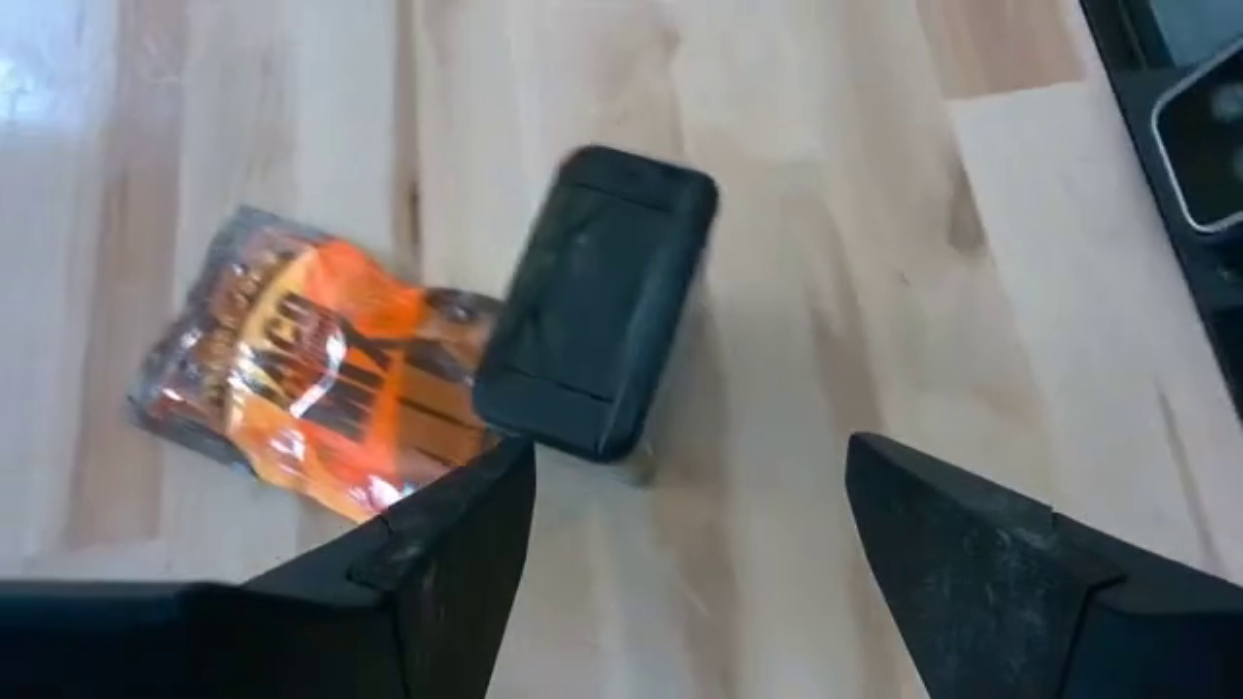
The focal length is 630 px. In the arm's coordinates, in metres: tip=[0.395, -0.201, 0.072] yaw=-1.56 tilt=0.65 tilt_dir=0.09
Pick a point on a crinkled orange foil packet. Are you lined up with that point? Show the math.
Crinkled orange foil packet: pixel (307, 375)
Going straight down, the gripper lands at: (678, 498)
Error right in the picture ≈ -0.107 m
Error up in the picture ≈ 0.034 m
Picture right, in the arm's axes = (cos(yaw), sin(yaw)) = (cos(-1.56), sin(-1.56)) = (0.011, -1.000)
Picture up, in the arm's axes = (-sin(yaw), cos(yaw)) = (1.000, 0.011)
Move = error right * picture right + error up * picture up = -0.107 * (0.011, -1.000) + 0.034 * (1.000, 0.011) = (0.033, 0.107) m
Goal = tip + move = (0.395, -0.201) + (0.033, 0.107) = (0.428, -0.094) m
Length of the move = sqrt(0.033^2 + 0.107^2) = 0.112 m
Lined up (within 0.02 m)? 0.112 >= 0.02, so no
